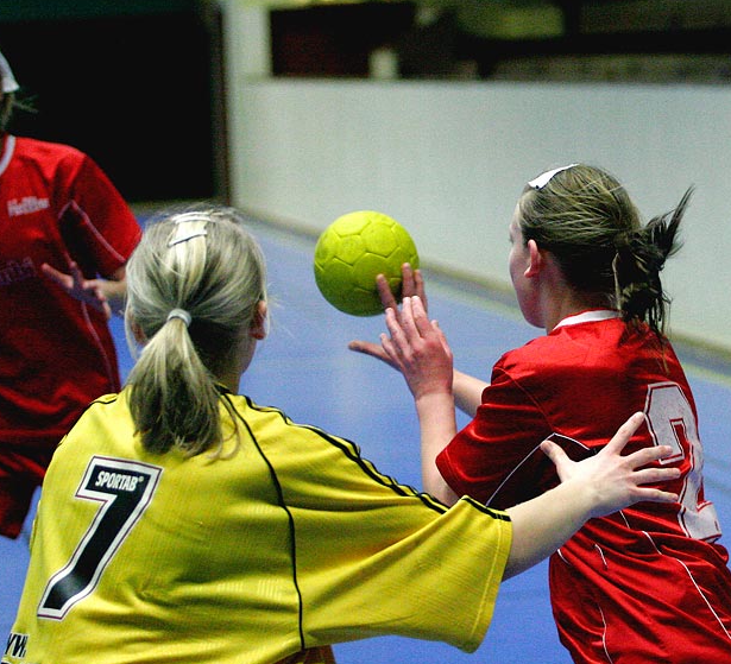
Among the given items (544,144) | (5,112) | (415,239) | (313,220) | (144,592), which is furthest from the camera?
(313,220)

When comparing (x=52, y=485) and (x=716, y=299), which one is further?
(x=716, y=299)

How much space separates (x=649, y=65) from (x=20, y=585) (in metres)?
14.4

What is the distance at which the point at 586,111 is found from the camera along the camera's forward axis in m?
16.5

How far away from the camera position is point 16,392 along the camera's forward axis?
6560 mm

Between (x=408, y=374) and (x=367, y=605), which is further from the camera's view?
(x=408, y=374)

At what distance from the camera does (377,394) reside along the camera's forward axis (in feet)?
42.7

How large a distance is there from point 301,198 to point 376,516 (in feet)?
75.3

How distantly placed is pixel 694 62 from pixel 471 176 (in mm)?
2558

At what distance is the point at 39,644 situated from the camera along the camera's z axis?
3.53m

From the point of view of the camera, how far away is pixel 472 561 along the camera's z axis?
3.65 meters

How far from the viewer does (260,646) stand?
11.4 ft

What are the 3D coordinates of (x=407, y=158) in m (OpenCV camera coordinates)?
(0.38, -1.57, 21.85)

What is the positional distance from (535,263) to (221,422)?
1.11 meters

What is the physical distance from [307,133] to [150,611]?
74.4 ft

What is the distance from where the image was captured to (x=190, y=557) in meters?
3.44

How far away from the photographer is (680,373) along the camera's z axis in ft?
14.6

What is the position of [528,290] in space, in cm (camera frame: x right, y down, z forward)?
(31, -8, 457)

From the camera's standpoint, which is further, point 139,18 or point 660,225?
point 139,18

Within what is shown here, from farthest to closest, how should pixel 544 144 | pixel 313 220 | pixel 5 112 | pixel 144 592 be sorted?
pixel 313 220, pixel 544 144, pixel 5 112, pixel 144 592

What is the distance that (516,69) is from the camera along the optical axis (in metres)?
25.9

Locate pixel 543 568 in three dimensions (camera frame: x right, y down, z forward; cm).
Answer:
(63, 84, 852)

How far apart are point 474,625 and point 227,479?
478 millimetres
